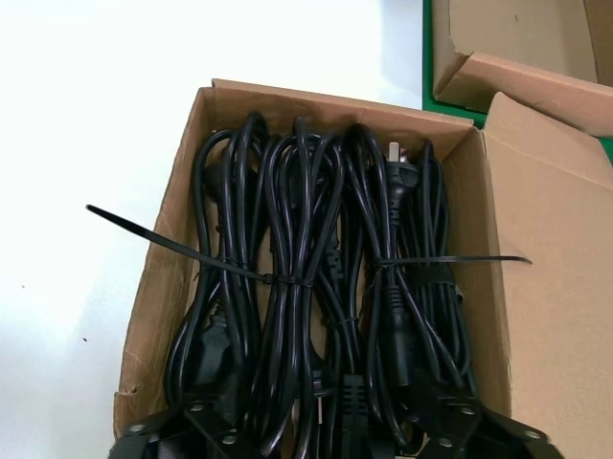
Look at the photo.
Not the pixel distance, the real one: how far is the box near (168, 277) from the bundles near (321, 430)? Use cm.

Approximately 12.1 cm

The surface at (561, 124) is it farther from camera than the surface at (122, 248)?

Yes

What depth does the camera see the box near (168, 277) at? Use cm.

Approximately 21.5 cm

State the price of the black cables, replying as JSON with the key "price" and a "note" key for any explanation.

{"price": null, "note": "The price can't be told from the photo."}

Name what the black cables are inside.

The black cables are inside an open cardboard box.

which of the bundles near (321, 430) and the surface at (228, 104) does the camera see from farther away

The surface at (228, 104)

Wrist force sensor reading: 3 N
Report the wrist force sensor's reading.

3 N

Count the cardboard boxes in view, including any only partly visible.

There are two cardboard boxes in view.

